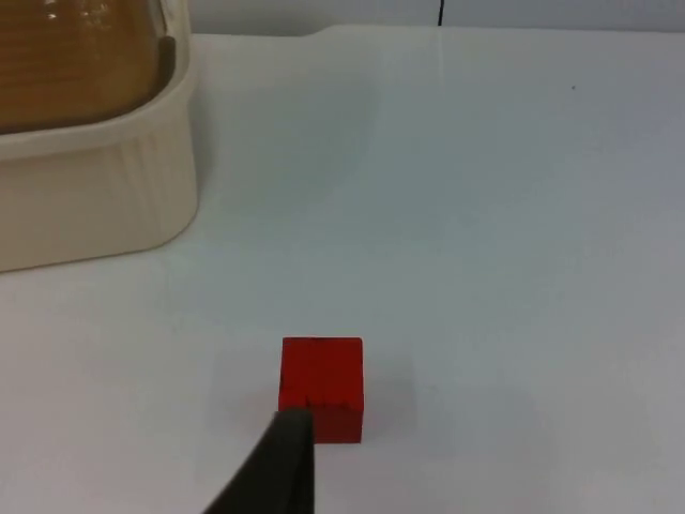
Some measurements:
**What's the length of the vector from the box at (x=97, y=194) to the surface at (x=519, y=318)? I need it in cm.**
30.9

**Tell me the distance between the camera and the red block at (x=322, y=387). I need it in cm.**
37.7

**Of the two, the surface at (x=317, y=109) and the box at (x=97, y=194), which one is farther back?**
surface at (x=317, y=109)

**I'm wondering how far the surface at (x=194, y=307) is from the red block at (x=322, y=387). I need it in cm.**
14.6

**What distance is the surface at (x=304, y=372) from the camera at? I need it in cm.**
38.3

